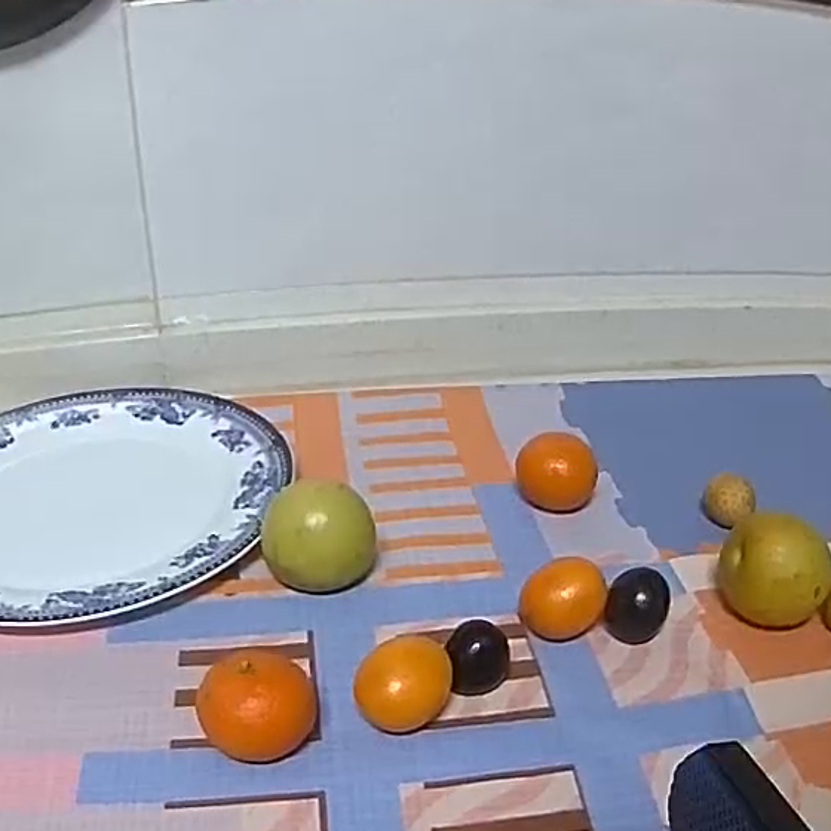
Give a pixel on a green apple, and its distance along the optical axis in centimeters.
(319, 534), 37.6 centimetres
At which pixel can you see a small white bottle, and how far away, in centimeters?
I don't see any small white bottle in this image.
